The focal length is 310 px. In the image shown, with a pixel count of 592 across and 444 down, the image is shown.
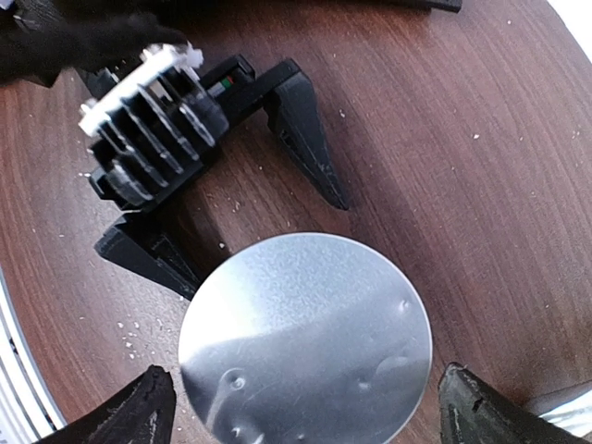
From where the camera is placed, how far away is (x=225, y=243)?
0.659 ft

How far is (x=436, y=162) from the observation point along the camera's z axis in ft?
0.713

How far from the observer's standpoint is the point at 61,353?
0.593ft

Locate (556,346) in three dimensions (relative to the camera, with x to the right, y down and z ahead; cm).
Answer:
(23.2, 11.5, 20.2)

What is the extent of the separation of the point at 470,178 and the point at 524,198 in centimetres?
5.9

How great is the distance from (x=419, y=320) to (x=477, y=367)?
0.157m

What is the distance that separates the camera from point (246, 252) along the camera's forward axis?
107mm

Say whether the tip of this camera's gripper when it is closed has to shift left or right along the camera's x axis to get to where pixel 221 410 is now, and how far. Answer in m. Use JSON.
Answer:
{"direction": "left", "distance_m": 0.029}

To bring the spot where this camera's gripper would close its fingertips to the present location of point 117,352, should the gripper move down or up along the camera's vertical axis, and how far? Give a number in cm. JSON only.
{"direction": "down", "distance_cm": 4.1}

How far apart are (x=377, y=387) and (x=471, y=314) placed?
0.148m

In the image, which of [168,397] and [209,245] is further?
[209,245]

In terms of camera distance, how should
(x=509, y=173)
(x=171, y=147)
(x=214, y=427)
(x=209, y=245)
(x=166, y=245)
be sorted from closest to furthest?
(x=171, y=147)
(x=214, y=427)
(x=166, y=245)
(x=209, y=245)
(x=509, y=173)

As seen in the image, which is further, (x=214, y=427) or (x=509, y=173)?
(x=509, y=173)

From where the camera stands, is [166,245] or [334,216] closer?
[166,245]

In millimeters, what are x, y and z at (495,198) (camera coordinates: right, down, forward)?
(155, -17, 216)

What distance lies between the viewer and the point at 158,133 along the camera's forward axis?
0.066 m

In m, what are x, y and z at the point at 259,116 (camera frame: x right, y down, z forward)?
(-0.029, -0.074, 0.214)

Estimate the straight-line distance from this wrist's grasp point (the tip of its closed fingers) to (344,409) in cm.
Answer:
1.7

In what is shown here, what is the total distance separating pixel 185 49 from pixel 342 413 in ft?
0.439

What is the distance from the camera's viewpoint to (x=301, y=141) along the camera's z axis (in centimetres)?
15.4

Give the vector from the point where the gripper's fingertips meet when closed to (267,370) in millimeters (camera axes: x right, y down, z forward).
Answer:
(-13, -5, 4)

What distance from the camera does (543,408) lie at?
0.528 feet

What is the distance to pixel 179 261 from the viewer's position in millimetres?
172

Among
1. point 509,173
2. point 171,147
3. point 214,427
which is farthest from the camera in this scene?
point 509,173

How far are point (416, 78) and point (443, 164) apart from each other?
76 millimetres

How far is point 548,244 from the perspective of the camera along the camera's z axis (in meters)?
0.214

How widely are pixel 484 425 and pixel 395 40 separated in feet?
0.892
